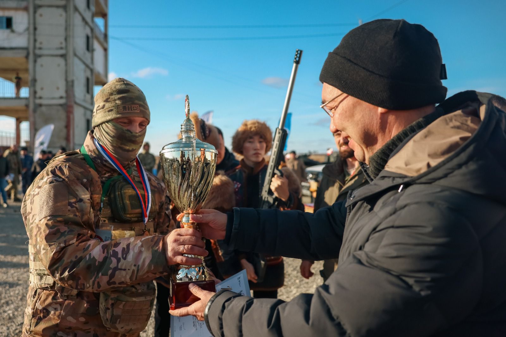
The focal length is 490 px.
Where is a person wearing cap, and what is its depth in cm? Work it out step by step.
Position in the image: (100, 228)
Opposite edges: (82, 335), (126, 80)
Apparent size = √((126 − 82)² + (335 − 80)²) = 259 px
True size ≈ 86.7 cm
Distance = focal length × true size / apparent size = 490 × 86.7 / 259 = 164.0 cm
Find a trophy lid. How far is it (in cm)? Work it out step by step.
Position in the image: (188, 136)
Opposite edges: (187, 94), (188, 150)
Apparent size = √((188 − 187)² + (150 − 94)²) = 56 px
True size ≈ 17.8 cm
Distance = focal length × true size / apparent size = 490 × 17.8 / 56 = 155.8 cm
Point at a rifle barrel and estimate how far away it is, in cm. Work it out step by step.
Position in the image: (290, 87)
Opposite edges: (280, 128), (298, 49)
Apparent size = √((298 − 280)² + (128 − 49)²) = 81 px
True size ≈ 46.7 cm
Distance = focal length × true size / apparent size = 490 × 46.7 / 81 = 282.5 cm
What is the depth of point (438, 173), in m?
1.134
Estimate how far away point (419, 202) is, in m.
1.130
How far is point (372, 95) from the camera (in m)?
1.313
